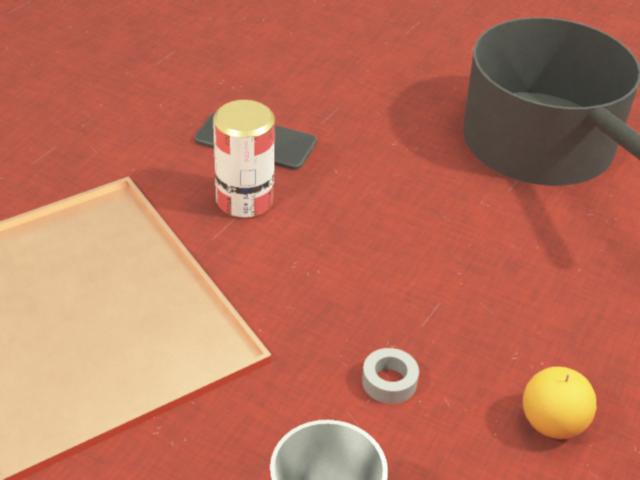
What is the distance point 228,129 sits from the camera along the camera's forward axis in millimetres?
1079

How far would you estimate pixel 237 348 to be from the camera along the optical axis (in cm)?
101.0

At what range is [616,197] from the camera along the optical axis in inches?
47.81

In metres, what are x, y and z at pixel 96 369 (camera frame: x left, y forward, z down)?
(0.216, 0.983, 0.125)

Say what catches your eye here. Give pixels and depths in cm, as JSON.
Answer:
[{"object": "pot", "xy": [554, 79], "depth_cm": 134.3}, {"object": "can", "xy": [244, 158], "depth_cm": 109.6}]

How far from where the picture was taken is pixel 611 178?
124.1 centimetres

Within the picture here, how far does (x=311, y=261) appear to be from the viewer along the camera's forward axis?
3.645ft

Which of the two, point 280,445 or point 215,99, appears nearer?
point 280,445

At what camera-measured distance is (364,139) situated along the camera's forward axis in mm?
1277

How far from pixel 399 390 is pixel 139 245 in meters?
0.34

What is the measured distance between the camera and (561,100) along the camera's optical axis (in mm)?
1353

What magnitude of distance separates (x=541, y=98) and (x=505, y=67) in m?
0.07

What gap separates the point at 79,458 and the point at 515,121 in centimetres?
61.6

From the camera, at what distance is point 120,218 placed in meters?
1.14

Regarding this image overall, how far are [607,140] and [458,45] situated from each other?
1.077 ft

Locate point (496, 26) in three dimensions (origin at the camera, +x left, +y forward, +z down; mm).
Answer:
(-221, 1270, -267)

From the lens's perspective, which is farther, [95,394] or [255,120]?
[255,120]

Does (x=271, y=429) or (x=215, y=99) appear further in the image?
(x=215, y=99)
